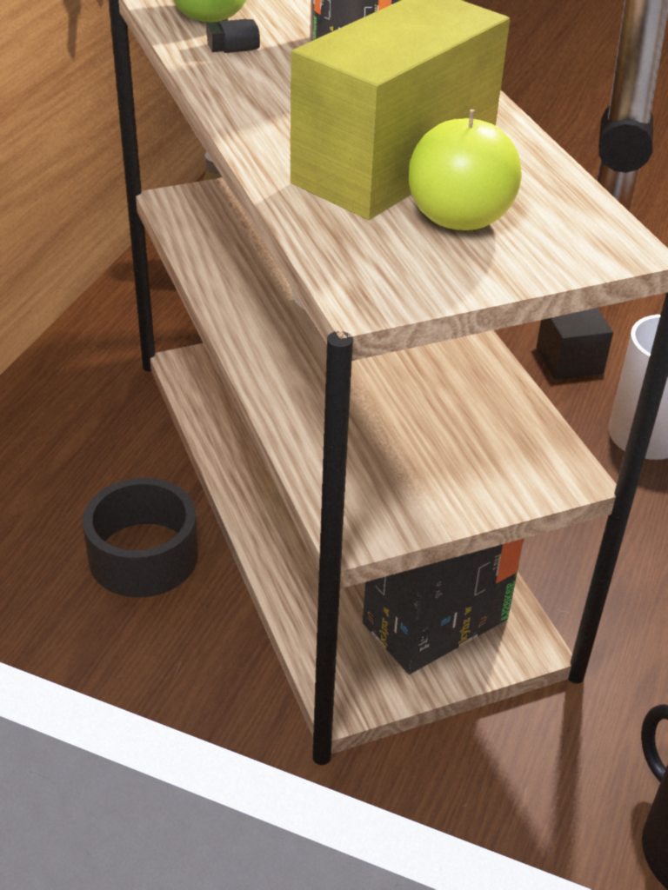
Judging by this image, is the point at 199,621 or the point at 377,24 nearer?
the point at 377,24

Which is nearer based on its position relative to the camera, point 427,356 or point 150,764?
point 150,764

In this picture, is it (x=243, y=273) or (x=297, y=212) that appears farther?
(x=243, y=273)

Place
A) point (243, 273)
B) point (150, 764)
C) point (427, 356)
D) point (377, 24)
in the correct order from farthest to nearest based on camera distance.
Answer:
point (243, 273) > point (427, 356) > point (377, 24) > point (150, 764)

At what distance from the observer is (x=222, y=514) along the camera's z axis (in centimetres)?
104.5

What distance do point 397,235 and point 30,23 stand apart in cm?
64.6

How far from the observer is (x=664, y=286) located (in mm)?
698

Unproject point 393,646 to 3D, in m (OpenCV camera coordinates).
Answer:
(0.045, 0.153, 0.928)

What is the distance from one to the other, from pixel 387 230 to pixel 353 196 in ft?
0.095

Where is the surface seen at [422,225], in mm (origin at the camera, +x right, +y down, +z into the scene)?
(52, -129, 717)

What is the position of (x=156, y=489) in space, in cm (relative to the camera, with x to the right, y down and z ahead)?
(-14.9, 3.8, 102.8)

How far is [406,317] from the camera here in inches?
25.52

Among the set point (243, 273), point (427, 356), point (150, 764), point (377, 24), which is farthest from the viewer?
point (243, 273)

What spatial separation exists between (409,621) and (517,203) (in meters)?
0.320

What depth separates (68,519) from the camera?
1059mm

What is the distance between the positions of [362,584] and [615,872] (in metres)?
0.294

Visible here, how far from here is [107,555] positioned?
96.9 centimetres

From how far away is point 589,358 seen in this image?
1.214 m

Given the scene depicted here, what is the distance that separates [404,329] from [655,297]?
0.766 metres

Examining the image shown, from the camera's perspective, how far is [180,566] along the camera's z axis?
99.4 centimetres

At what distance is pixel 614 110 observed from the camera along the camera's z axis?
1.200 metres

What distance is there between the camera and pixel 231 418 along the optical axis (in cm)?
113.9

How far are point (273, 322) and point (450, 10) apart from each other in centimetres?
29.3
